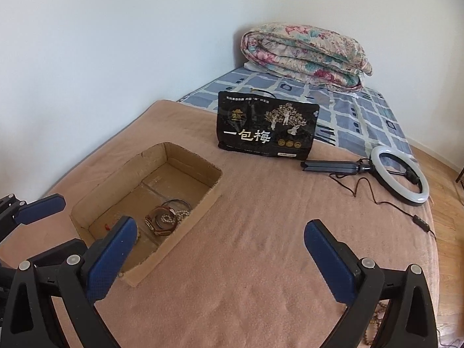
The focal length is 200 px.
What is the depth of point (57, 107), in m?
0.372
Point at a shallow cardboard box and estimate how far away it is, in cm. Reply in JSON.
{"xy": [166, 171], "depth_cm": 44.5}
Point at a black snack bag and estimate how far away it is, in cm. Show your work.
Location: (254, 124)
Opposite edges: (217, 118), (314, 132)
Size in pixels = √((314 - 217)² + (132 - 118)²) = 98 px
True size ≈ 23.4 cm
Distance from the camera = focal length · true size / size in pixels = 200 · 23.4 / 98 = 47.8 cm
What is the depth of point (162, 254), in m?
0.283
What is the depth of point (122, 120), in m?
0.586
